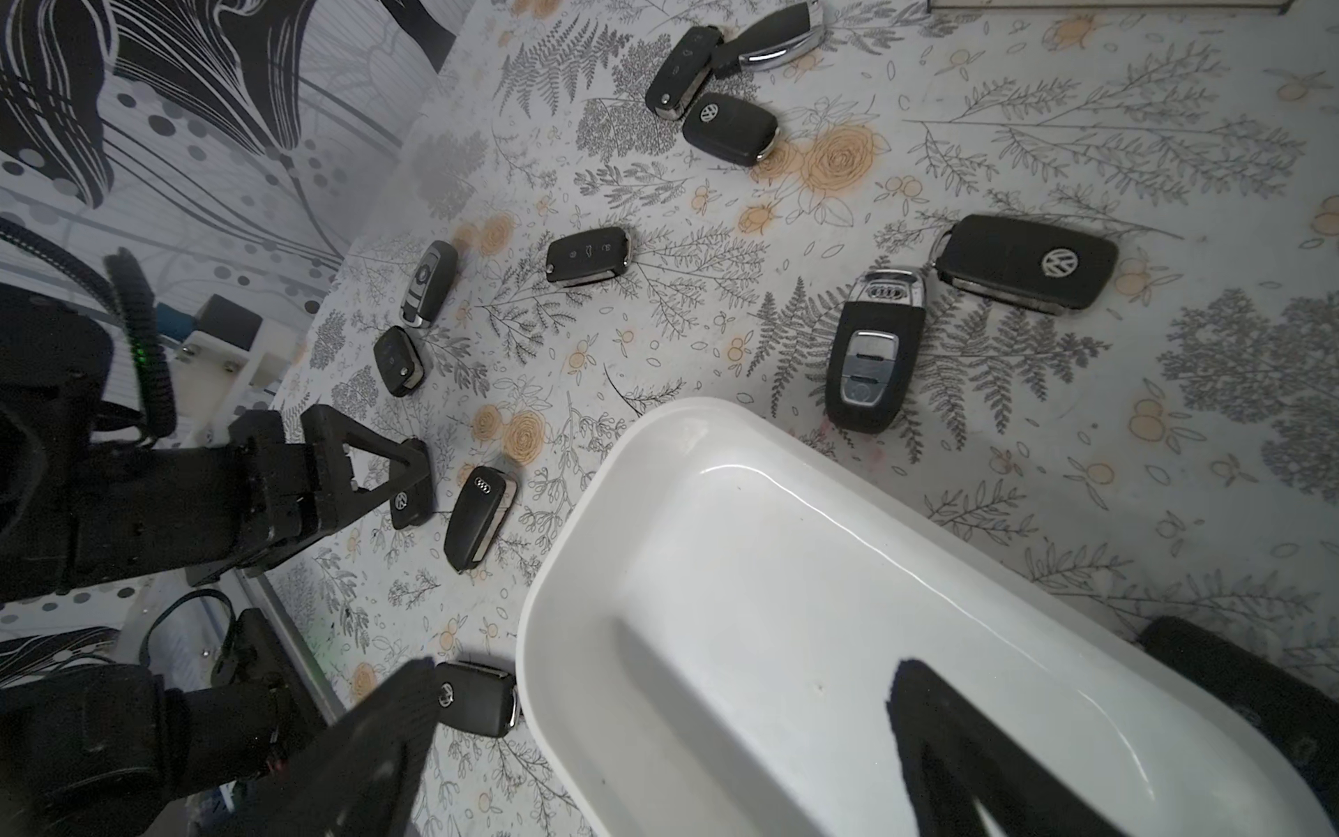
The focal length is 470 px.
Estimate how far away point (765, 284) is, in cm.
28.2
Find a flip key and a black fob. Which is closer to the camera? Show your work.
Flip key: at (1034, 266), depth ≈ 20.8 cm
Black fob: at (881, 323), depth ≈ 23.2 cm
Comparison: 20.8 < 23.2
Closer: flip key
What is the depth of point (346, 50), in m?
0.50
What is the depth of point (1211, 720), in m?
0.13
